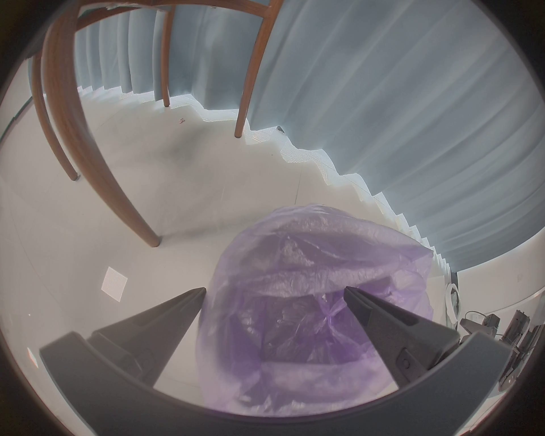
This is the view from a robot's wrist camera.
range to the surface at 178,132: 15.4 inches
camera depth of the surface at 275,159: 19.4 inches
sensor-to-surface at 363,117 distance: 15.3 inches
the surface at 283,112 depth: 18.0 inches
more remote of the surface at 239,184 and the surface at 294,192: the surface at 294,192
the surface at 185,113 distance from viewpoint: 17.0 inches
